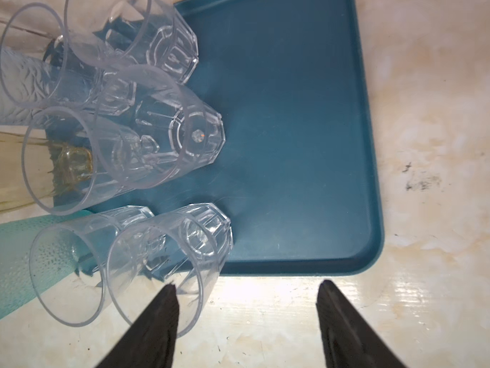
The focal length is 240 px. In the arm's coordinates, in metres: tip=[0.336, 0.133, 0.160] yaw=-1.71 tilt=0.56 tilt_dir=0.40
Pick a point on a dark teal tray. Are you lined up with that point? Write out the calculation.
Dark teal tray: pixel (289, 179)
Spot straight below the gripper: (296, 218)
Error right in the picture ≈ -0.007 m
Error up in the picture ≈ 0.036 m
Picture right, in the arm's axes = (cos(yaw), sin(yaw)) = (cos(-1.71), sin(-1.71)) = (-0.139, -0.990)
Picture up, in the arm's axes = (-sin(yaw), cos(yaw)) = (0.990, -0.139)
Move = error right × picture right + error up × picture up = -0.007 × (-0.139, -0.990) + 0.036 × (0.990, -0.139) = (0.037, 0.002) m
Goal = tip + move = (0.336, 0.133) + (0.037, 0.002) = (0.373, 0.135) m
Distance to move = √(0.037² + 0.002²) = 0.037 m
Lined up (within 0.02 m)? 0.037 ≥ 0.02, so no
